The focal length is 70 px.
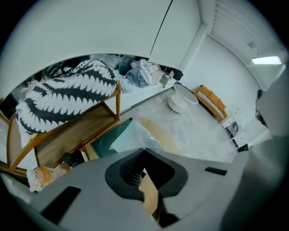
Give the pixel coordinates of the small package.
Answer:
(131, 135)

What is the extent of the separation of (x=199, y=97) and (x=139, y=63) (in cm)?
289.3

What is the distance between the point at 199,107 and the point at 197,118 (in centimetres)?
102.4

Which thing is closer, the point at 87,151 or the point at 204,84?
the point at 87,151

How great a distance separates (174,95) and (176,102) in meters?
0.214

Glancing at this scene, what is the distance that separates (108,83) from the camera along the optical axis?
8.38 inches

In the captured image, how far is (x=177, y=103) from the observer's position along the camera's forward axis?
136.2 cm

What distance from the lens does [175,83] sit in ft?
7.475

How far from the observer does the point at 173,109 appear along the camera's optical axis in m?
1.480

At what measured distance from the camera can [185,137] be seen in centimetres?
116.2

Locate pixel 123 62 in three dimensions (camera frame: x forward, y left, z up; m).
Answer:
(0.951, 0.343, 0.903)

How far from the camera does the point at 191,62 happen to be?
199.7cm

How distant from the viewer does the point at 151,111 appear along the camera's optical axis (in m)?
1.312

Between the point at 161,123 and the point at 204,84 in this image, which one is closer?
the point at 161,123

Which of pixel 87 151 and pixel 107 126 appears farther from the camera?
pixel 107 126

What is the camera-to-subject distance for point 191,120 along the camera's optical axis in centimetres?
157.5

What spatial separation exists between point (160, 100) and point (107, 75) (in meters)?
1.556

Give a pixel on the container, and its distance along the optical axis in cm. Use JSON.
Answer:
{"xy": [105, 140], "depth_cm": 28.2}

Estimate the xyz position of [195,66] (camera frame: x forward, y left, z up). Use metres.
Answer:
(2.268, -2.308, 2.229)
